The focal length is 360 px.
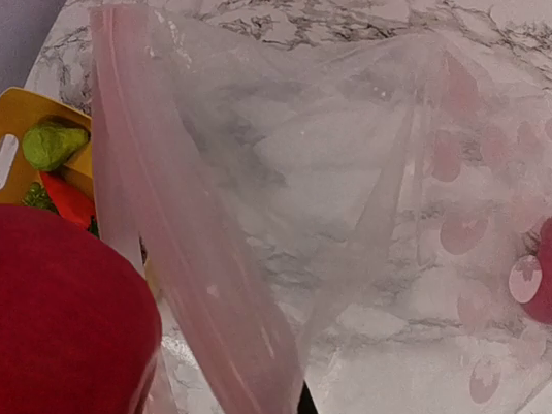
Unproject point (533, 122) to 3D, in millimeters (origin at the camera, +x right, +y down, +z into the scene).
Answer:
(241, -78, 265)

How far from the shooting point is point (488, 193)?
0.891 feet

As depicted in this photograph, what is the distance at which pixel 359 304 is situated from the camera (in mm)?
294

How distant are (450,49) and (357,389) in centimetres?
33.1

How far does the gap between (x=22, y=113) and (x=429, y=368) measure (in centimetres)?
54.4

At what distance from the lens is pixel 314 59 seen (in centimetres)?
33.3

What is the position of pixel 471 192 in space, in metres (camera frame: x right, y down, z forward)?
(0.168, -0.012, 0.276)

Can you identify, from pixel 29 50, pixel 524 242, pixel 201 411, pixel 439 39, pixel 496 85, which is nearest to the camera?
pixel 524 242

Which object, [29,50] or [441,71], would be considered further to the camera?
[29,50]

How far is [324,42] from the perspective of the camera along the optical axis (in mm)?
338

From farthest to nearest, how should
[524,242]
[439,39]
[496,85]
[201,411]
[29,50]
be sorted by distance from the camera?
[29,50] → [201,411] → [439,39] → [496,85] → [524,242]

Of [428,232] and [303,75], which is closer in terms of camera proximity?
[428,232]

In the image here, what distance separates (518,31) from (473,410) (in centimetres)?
36.6

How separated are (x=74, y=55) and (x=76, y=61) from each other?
0.062 feet

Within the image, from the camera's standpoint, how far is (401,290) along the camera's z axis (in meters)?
0.285

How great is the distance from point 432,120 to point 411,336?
7.51 inches

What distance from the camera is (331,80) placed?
0.320 m

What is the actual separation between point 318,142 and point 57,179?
0.333m

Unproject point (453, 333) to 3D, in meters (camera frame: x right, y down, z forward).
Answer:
(0.152, 0.108, 0.266)

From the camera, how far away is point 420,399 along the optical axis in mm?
265

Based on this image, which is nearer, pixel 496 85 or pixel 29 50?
pixel 496 85

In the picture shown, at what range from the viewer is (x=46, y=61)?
0.502 metres

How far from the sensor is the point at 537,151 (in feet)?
0.860
